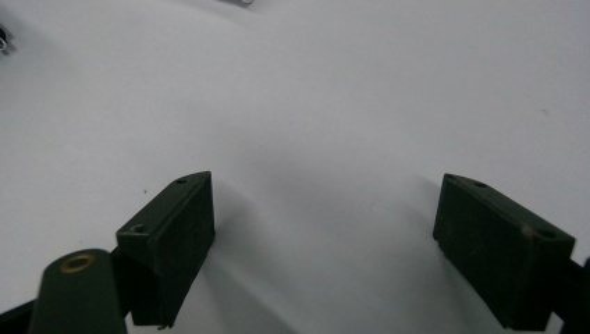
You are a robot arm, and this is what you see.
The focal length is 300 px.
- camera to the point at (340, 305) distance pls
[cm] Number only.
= 9.1
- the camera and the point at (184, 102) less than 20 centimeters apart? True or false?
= True.
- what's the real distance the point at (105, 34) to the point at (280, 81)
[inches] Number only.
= 3.8
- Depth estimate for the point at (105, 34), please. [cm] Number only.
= 15.5
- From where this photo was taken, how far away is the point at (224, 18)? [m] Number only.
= 0.160
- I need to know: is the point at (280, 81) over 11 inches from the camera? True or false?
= False.
